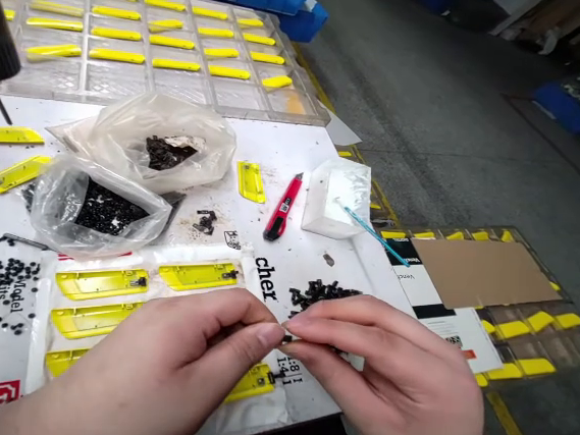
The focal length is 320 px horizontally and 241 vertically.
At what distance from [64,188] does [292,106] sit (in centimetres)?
41.8

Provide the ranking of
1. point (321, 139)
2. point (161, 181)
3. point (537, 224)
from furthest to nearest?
1. point (537, 224)
2. point (321, 139)
3. point (161, 181)

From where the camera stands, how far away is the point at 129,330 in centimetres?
15.9

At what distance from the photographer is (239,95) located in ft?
1.622

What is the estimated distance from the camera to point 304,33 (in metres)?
1.531

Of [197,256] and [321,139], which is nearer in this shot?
[197,256]

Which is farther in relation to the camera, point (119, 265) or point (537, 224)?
point (537, 224)

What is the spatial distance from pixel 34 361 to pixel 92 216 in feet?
0.536

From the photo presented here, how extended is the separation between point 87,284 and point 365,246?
325mm

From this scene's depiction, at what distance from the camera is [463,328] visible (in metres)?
0.718

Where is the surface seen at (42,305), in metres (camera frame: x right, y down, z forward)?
(-0.203, 0.098, 0.232)

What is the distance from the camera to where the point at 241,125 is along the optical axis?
0.450m

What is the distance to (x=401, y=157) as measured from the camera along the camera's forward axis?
2.010 metres

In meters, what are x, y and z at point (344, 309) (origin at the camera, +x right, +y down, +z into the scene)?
(0.032, 0.076, 0.218)

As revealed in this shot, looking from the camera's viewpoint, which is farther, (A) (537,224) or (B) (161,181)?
(A) (537,224)

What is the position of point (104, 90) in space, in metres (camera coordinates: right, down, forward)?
(-0.242, -0.223, 0.374)

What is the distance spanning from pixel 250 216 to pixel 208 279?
4.38 inches

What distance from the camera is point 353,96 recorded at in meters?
2.111

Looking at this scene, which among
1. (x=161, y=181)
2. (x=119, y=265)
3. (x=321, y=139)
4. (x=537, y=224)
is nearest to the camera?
(x=119, y=265)

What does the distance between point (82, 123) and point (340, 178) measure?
33.2cm

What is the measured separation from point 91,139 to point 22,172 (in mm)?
83

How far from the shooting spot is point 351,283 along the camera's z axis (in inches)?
15.49

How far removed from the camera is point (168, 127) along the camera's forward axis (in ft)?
1.223
